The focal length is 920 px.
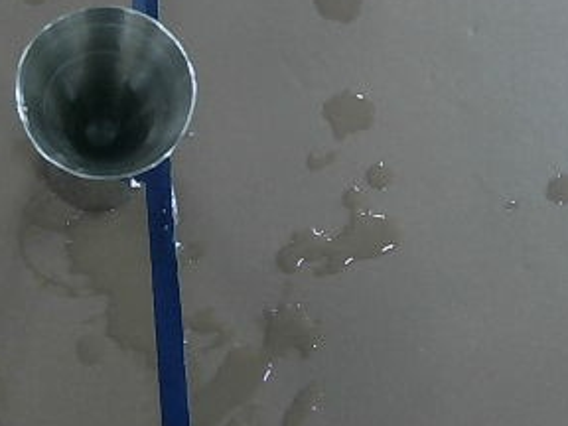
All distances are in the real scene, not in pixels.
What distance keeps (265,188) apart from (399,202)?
0.057m

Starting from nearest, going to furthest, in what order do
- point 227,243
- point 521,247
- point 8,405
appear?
point 8,405 < point 227,243 < point 521,247

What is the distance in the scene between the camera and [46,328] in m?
0.346

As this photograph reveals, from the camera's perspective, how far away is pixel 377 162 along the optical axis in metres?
0.382

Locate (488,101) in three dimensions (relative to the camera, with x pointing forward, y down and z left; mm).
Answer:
(396, -48, -88)

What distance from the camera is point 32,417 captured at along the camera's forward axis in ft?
1.124

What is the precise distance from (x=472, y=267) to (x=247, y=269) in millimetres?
95

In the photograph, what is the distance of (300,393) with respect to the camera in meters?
0.367

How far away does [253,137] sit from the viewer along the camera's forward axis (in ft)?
1.216

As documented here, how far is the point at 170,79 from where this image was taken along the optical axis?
26.5 centimetres

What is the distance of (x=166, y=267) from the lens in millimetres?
358

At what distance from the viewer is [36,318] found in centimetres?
34.6

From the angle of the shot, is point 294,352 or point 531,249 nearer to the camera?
point 294,352

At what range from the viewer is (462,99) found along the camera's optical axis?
1.290 feet

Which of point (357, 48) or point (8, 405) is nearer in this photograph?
point (8, 405)

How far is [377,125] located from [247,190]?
0.205 feet

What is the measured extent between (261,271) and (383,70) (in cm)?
10.0

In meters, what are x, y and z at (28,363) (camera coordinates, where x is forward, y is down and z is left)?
(0.344, 0.056, 0.095)

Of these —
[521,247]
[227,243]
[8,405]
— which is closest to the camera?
[8,405]

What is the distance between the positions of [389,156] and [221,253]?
81 mm

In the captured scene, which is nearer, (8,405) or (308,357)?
(8,405)

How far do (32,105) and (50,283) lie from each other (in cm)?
9.9

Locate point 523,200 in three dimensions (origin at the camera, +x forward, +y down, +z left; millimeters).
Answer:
(396, -6, -102)
